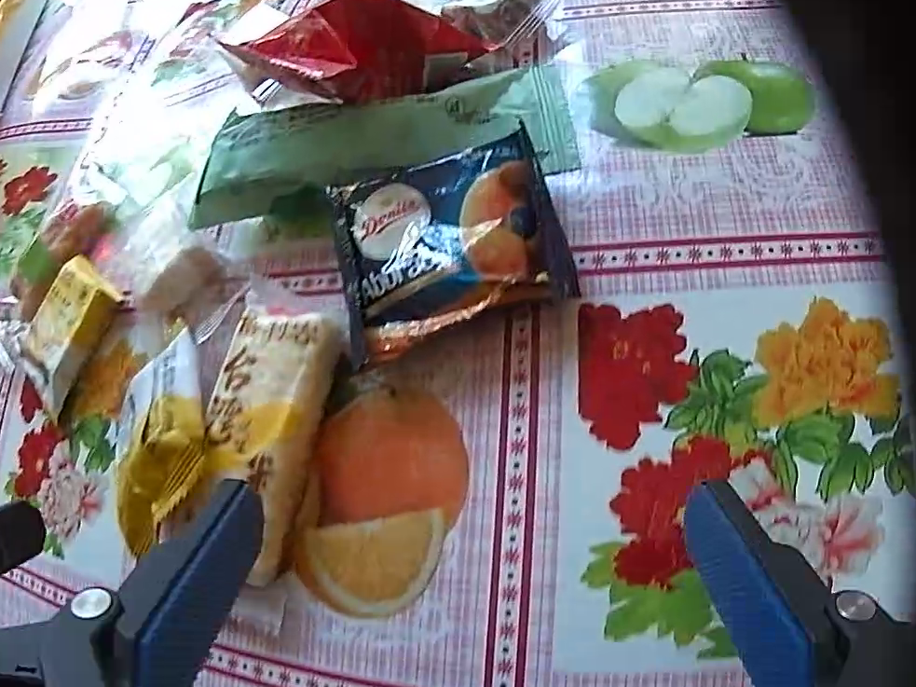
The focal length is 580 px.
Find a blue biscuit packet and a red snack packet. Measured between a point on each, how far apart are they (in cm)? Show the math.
Blue biscuit packet: at (458, 237), depth ≈ 15.1 cm
Red snack packet: at (355, 48), depth ≈ 16.5 cm
Difference in the image plane ≈ 7.4 cm
Depth difference = 16.5 - 15.1 = 1.4 cm
Straight-line distance = sqrt(difference in the image plane^2 + depth difference^2) = sqrt(7.4^2 + 1.4^2) = 7.5 cm
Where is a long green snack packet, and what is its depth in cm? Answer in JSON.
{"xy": [262, 157], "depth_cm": 17.4}
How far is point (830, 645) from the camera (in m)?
0.06
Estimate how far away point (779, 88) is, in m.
0.17
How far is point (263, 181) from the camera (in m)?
0.17
